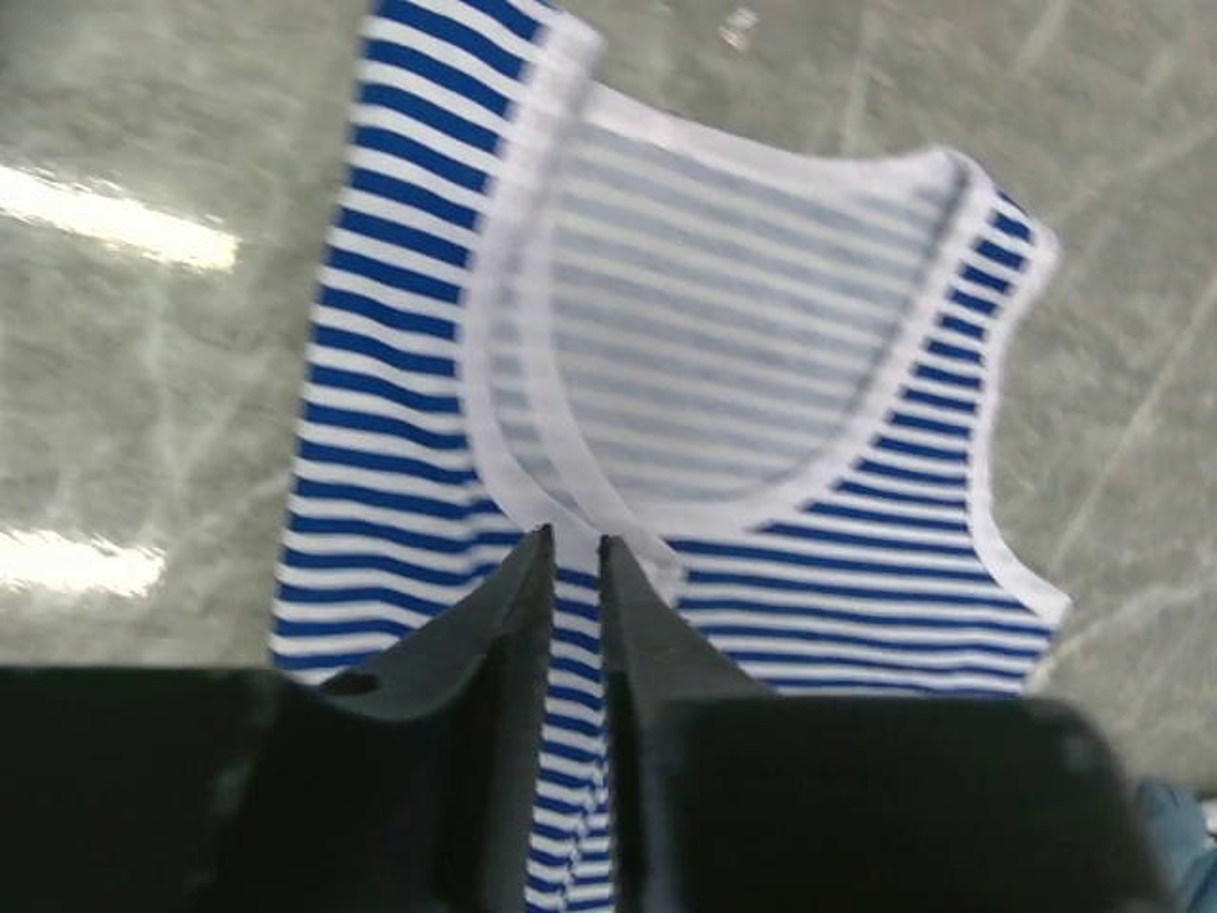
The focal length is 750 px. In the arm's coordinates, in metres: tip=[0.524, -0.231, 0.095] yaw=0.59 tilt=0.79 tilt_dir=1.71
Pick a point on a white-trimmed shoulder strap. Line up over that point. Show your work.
White-trimmed shoulder strap: at (428, 191)
Where the gripper would land: (484, 478)
Gap right in the image ≈ -0.015 m
Gap up in the image ≈ 0.078 m
Image right, in the arm's axes = (cos(yaw), sin(yaw)) = (cos(0.59), sin(0.59)) = (0.831, 0.556)
Image up, in the arm's axes = (-sin(yaw), cos(yaw)) = (-0.556, 0.831)
Move = gap right * image right + gap up * image up = -0.015 * (0.831, 0.556) + 0.078 * (-0.556, 0.831) = (-0.056, 0.056) m
Goal = tip + move = (0.524, -0.231) + (-0.056, 0.056) = (0.468, -0.175) m
Length of the move = sqrt((-0.056)^2 + 0.056^2) = 0.079 m
Already lined up (within 0.02 m)? 0.079 >= 0.02, so no
